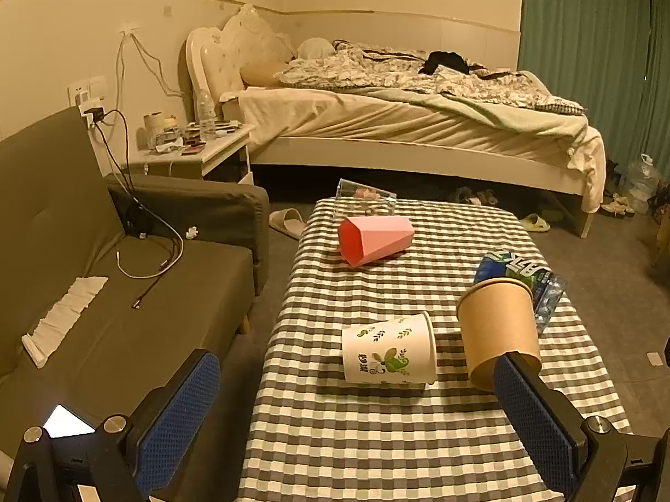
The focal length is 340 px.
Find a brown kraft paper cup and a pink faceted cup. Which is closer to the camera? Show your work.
Brown kraft paper cup: at (500, 330), depth ~ 28.2 cm
Pink faceted cup: at (377, 240), depth ~ 44.4 cm
Depths: 28.2 < 44.4
Closer to the camera: brown kraft paper cup
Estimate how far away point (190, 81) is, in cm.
135.4
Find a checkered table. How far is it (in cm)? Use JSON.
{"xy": [396, 458], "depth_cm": 24.8}
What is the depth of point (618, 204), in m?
1.871
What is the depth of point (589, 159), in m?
1.336
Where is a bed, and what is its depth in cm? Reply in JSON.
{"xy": [412, 114], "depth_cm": 138.0}
